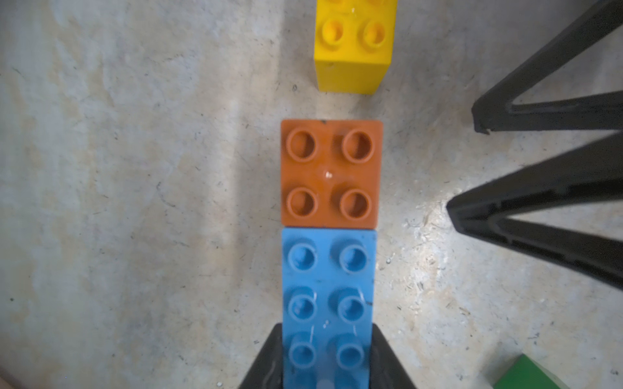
Is the gap between the gripper fingertips and the long light blue brick located at 328,289 at most 7 centimeters, measured in a straight line? (Y/N)

Y

Up or down: where is the orange-brown brick located at 332,173 in the image relative to the long light blue brick located at 328,289?

up

